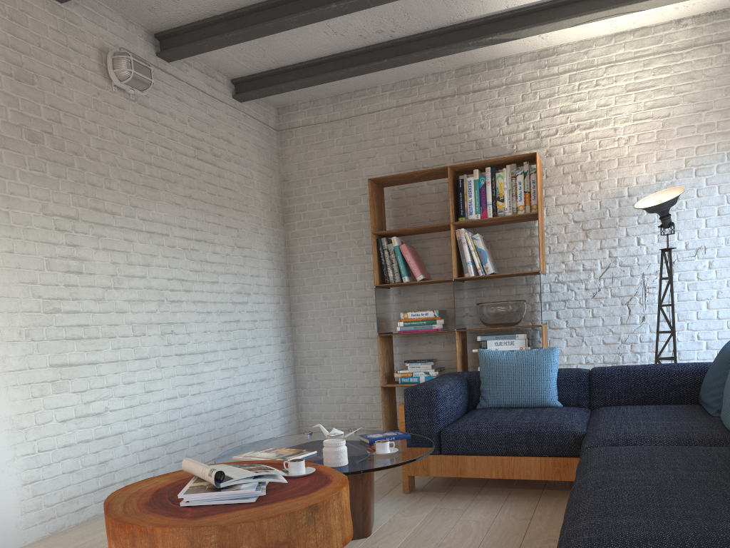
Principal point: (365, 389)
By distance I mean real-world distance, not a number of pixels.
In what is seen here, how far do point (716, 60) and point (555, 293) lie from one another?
6.27 feet

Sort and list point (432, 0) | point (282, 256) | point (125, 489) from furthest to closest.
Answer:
1. point (282, 256)
2. point (432, 0)
3. point (125, 489)

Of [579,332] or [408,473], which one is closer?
[408,473]

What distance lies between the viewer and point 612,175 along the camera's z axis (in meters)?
4.71

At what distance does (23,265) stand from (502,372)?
2.83 m

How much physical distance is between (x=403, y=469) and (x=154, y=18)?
10.7 ft

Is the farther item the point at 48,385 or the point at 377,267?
the point at 377,267

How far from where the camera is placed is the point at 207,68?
4.71 metres

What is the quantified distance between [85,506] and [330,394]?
266 cm

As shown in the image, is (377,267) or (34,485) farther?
(377,267)

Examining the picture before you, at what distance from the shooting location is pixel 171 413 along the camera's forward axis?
425 cm

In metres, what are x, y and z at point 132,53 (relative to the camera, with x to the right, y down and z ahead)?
(-1.49, -2.15, 3.97)

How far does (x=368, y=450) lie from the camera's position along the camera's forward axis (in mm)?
2918

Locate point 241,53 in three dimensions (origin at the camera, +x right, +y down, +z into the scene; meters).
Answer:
(-0.90, -2.46, 4.54)

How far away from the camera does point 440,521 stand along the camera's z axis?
314 cm

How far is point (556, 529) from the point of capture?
2932 millimetres

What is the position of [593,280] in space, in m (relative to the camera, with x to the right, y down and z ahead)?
(1.78, -0.86, 4.84)

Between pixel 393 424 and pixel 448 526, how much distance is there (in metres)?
2.38

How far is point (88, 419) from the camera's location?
3583 millimetres

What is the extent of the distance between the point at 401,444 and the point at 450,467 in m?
0.61

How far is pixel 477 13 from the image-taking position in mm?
4178

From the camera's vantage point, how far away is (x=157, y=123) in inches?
164

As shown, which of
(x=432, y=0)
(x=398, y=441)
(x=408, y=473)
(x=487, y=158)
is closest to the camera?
(x=398, y=441)
